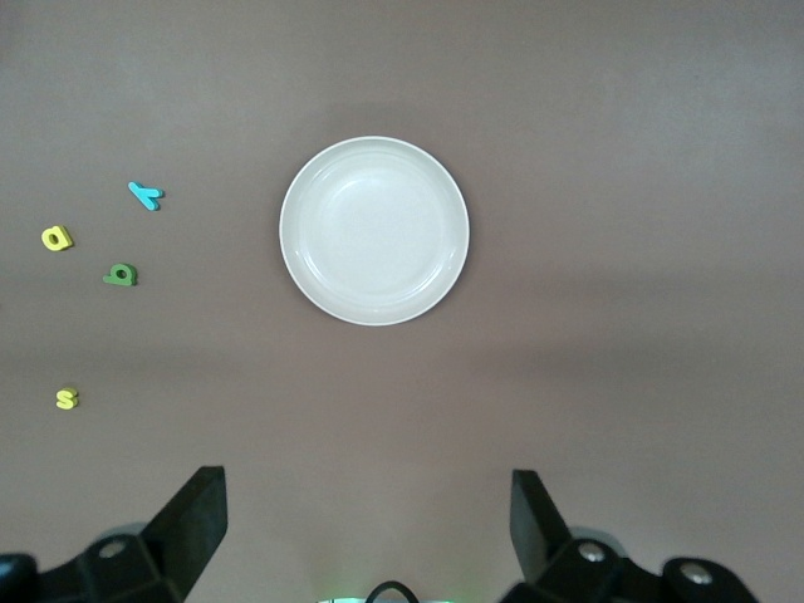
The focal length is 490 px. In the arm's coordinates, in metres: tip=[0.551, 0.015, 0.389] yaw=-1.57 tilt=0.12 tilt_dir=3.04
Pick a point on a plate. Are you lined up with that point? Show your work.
Plate: pixel (374, 220)
Where the gripper would land: (396, 274)
Error right in the image ≈ -0.022 m
Error up in the image ≈ 0.060 m
Image right, in the arm's axes = (cos(yaw), sin(yaw)) = (cos(-1.57), sin(-1.57)) = (0.001, -1.000)
Image up, in the arm's axes = (-sin(yaw), cos(yaw)) = (1.000, 0.001)
Move = error right · image right + error up · image up = -0.022 · (0.001, -1.000) + 0.060 · (1.000, 0.001) = (0.060, 0.022) m
Target = tip + move = (0.551, 0.015) + (0.060, 0.022) = (0.611, 0.037) m
Length of the move = √(0.060² + 0.022²) = 0.064 m
Lined up (within 0.02 m)? 0.064 ≥ 0.02, so no
